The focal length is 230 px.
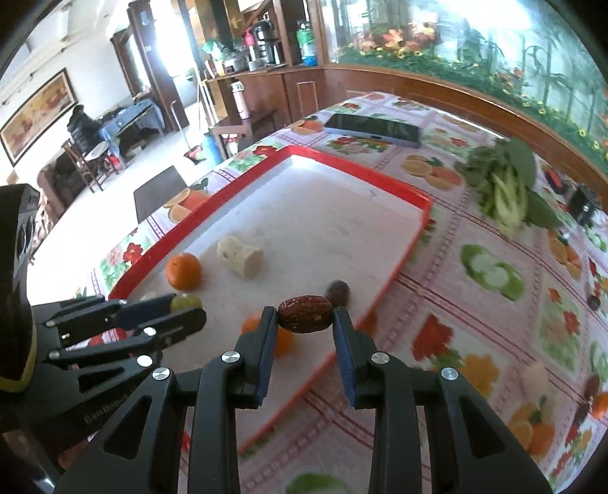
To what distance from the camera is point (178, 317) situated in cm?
12.6

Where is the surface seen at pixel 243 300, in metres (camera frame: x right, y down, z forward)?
(-0.051, 0.040, 0.194)

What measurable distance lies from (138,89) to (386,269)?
4.765 meters

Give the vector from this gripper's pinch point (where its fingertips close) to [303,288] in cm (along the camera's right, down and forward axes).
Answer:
(0.0, -0.7, 6.4)

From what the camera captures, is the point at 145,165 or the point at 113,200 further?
the point at 145,165

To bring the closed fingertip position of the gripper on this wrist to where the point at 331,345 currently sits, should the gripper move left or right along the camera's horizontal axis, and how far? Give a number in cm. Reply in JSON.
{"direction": "right", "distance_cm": 2.1}

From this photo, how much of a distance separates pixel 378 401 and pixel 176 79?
490.6 centimetres

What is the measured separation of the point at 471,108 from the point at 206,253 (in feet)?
3.865

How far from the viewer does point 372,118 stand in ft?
1.187

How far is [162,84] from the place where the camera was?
220.5 cm

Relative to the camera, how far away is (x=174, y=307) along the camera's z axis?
149 millimetres

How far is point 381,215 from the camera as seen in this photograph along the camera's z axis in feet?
0.758

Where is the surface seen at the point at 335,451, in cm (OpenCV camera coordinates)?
(2.3, 13.5, 11.6)

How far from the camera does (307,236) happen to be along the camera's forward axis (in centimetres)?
22.6

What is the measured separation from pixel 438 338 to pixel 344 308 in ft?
0.327

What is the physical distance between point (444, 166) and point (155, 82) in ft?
12.065

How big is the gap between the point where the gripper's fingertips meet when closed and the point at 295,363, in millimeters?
52

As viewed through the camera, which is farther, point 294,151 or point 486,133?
point 486,133

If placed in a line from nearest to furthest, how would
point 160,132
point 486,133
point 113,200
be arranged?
point 486,133 → point 113,200 → point 160,132

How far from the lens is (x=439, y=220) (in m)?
0.220

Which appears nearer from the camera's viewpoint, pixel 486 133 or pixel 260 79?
pixel 486 133

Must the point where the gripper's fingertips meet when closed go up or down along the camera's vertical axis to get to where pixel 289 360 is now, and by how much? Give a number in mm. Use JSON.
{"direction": "down", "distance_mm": 42}

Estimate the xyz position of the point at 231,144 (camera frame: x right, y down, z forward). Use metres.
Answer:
(-0.561, -0.866, 1.652)

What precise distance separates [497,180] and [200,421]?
13.10 inches

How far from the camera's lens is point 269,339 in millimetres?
93

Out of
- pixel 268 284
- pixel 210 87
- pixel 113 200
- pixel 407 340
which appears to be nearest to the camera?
pixel 407 340

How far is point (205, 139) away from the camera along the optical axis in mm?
1488
